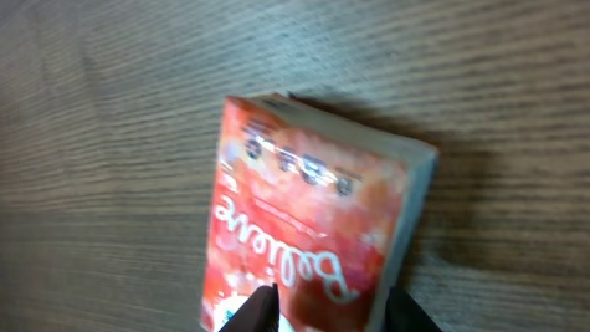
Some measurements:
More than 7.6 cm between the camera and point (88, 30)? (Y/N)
Y
